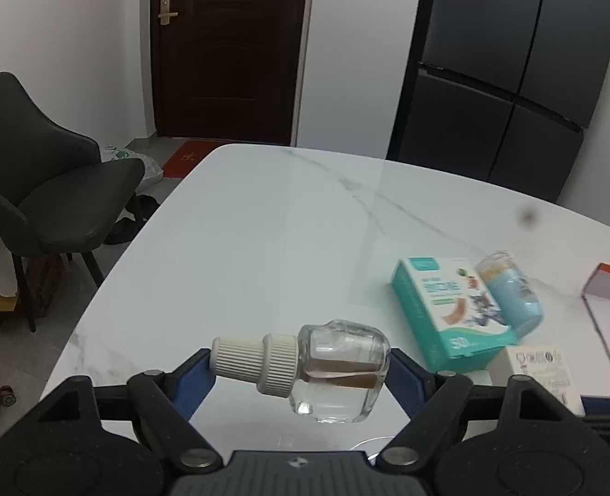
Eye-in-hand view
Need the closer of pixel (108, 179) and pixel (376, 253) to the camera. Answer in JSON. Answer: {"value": "pixel (376, 253)"}
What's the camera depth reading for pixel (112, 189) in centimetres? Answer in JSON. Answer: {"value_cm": 86.6}
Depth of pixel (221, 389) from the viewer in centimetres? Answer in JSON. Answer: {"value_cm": 20.2}
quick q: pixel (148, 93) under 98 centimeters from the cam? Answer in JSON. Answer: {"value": false}
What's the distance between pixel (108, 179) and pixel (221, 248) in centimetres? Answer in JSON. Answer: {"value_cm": 82.2}
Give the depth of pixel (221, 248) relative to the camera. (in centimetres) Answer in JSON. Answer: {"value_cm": 30.8}
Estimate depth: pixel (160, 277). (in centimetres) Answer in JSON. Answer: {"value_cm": 27.2}
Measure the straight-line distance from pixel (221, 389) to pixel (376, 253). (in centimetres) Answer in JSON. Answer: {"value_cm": 19.4}
